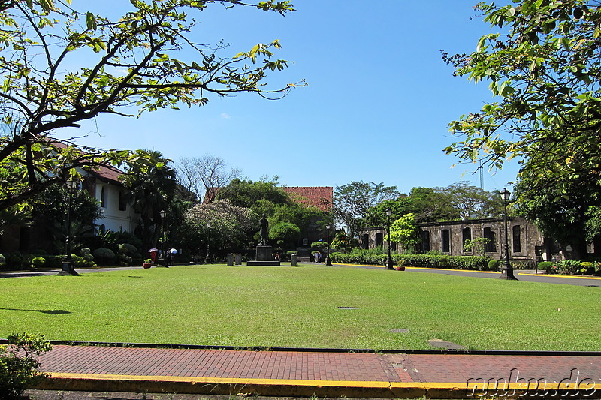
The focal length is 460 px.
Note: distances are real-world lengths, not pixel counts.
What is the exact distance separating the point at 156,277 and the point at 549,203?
24.8 m

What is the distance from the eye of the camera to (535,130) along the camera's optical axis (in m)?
5.73

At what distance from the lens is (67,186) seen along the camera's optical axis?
20422 mm

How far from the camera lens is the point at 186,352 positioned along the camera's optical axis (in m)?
6.08

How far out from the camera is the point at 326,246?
56625 mm

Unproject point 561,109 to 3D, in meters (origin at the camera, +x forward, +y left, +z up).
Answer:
(5.24, -2.98, 1.03)

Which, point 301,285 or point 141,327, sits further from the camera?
point 301,285

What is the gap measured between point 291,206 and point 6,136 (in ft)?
185

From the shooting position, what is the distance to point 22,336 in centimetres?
470

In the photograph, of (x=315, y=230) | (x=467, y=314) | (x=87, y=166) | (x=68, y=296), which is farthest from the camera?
(x=315, y=230)

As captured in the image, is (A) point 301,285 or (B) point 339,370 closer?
(B) point 339,370

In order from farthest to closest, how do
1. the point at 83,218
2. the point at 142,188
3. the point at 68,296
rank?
the point at 142,188 > the point at 83,218 > the point at 68,296

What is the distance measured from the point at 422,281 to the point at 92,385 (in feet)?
53.1

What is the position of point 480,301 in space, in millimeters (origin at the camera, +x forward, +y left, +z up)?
(11828, -4635, -2613)

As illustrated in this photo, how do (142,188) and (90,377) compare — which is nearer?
(90,377)

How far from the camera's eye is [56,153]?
17.7 ft

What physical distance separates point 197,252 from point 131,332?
144 ft

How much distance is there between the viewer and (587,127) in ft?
17.2

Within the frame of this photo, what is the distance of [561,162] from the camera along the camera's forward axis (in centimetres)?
627

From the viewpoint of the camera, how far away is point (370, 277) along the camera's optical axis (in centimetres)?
2156

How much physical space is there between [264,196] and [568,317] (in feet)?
174

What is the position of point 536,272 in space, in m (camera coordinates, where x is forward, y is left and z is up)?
(29.75, -15.26, -4.72)

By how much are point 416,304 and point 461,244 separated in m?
31.1
